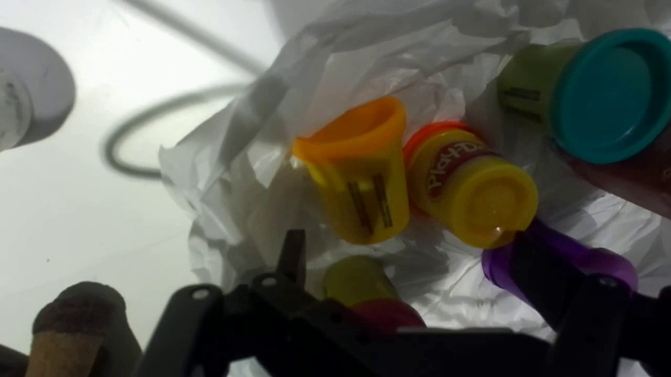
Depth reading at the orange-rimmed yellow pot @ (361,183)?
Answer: 15.7 cm.
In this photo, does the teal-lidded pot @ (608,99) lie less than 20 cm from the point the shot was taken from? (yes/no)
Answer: Yes.
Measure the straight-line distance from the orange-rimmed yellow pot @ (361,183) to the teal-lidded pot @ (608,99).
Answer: 10.3 cm.
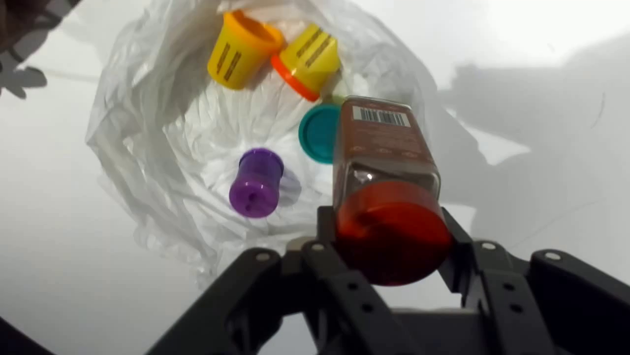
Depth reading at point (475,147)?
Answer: 33.2 cm.
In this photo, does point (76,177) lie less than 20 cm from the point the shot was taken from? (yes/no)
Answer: No.
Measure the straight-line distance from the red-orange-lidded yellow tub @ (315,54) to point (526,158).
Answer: 21.2 cm.
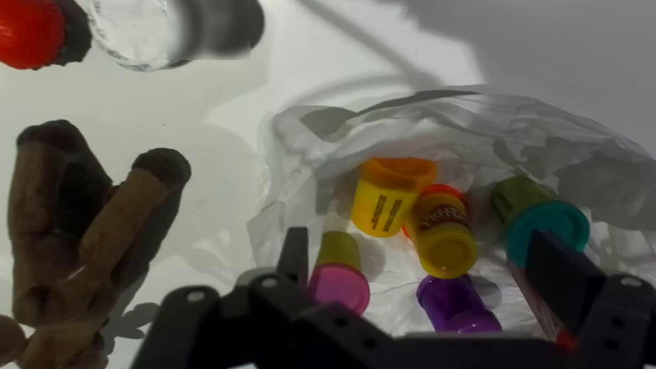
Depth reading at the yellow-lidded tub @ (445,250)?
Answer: 26.4 cm.
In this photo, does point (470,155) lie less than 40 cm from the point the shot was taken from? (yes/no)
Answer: Yes.
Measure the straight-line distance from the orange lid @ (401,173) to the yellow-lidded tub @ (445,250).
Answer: 6.0 cm.
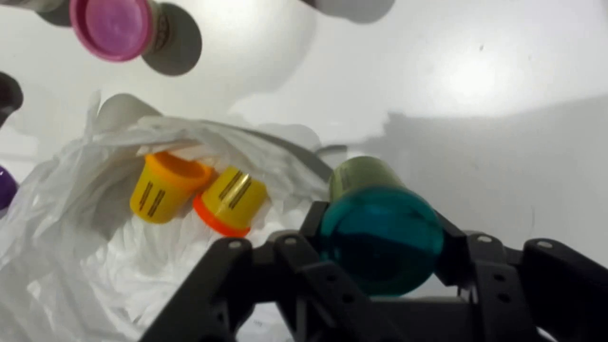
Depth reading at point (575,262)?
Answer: 10.9 cm.
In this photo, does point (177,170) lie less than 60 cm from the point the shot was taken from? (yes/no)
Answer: Yes.
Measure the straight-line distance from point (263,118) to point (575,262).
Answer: 22.3 cm.
